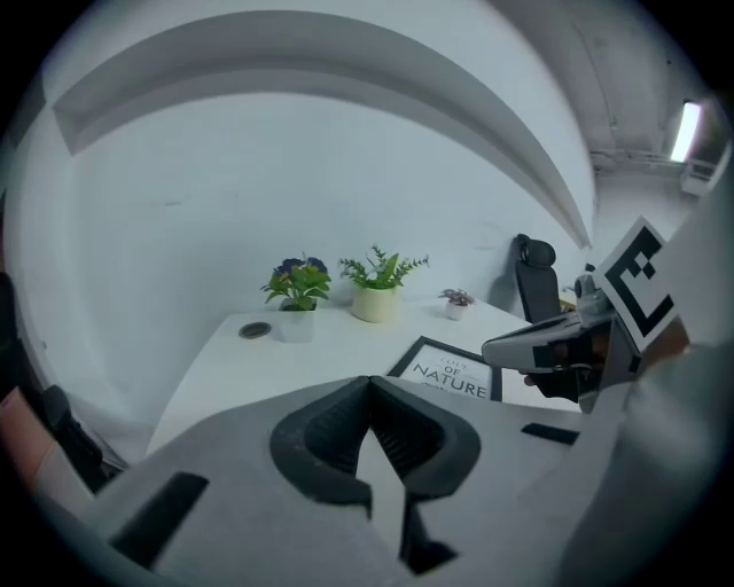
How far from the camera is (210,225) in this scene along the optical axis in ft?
0.99

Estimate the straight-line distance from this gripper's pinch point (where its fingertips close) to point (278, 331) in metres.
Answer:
0.28

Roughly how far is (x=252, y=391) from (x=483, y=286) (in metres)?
0.88

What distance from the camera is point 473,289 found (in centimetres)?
68.0

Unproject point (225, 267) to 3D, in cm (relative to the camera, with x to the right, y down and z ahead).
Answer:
(-33.3, -5.9, 34.3)

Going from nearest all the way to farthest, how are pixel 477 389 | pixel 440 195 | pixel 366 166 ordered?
pixel 477 389 < pixel 366 166 < pixel 440 195

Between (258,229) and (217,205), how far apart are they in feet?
0.38

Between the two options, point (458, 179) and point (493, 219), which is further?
point (493, 219)

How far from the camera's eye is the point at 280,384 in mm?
205

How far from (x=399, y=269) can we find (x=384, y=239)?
0.350 ft

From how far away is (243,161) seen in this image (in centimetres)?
28.8

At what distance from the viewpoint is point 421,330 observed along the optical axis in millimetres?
368

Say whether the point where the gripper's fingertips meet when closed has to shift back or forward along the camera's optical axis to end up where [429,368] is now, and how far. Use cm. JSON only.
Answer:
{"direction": "forward", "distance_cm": 13.5}

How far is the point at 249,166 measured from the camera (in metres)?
0.30

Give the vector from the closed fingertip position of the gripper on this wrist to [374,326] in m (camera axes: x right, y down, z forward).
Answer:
(0.011, 0.022, 0.269)

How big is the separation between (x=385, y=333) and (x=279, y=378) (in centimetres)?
21.8

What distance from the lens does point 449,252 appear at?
0.57 meters

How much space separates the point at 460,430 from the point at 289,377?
0.23 m

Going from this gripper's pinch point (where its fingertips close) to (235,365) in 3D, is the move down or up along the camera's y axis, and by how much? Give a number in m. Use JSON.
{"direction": "down", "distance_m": 0.061}

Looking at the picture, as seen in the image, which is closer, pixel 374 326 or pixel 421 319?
pixel 374 326

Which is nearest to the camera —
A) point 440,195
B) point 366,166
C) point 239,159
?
point 239,159

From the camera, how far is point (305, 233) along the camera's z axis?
39.5 centimetres

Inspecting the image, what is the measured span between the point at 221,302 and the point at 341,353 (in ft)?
1.10

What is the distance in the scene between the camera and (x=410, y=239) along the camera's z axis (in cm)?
50.2

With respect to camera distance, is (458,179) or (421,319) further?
(458,179)

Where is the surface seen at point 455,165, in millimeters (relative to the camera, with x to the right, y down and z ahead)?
(310, -438, 476)

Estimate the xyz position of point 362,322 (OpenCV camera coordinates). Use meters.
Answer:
(-0.006, 0.069, 0.392)
